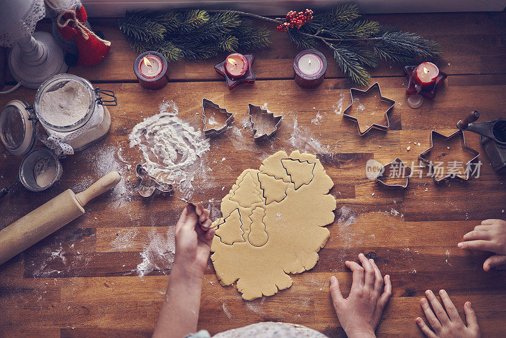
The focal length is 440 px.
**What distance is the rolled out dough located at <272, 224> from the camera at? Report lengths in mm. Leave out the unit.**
701

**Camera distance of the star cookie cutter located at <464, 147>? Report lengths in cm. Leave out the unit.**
71.8

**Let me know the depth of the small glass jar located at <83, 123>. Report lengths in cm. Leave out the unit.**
63.6

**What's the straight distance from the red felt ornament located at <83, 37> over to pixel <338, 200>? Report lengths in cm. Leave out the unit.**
46.7

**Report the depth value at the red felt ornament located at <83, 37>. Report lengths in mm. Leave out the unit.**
662

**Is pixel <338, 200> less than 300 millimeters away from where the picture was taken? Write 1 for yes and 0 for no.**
0

